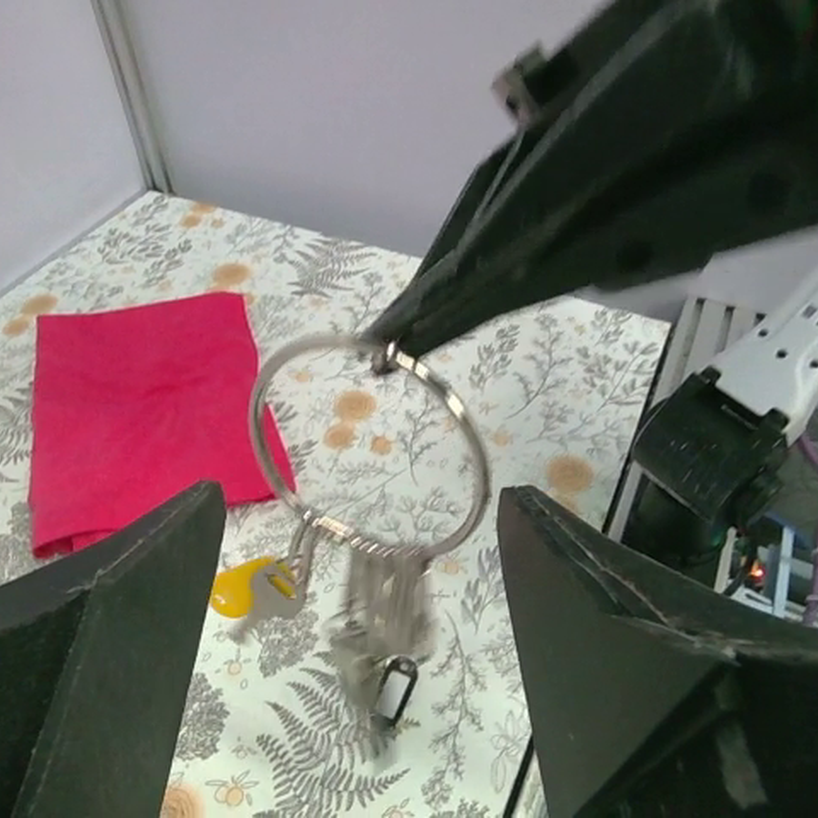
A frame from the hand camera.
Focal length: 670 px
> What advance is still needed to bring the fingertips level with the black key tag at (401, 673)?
73 mm
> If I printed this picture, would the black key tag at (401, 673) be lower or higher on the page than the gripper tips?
Lower
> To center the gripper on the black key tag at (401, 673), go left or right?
Right
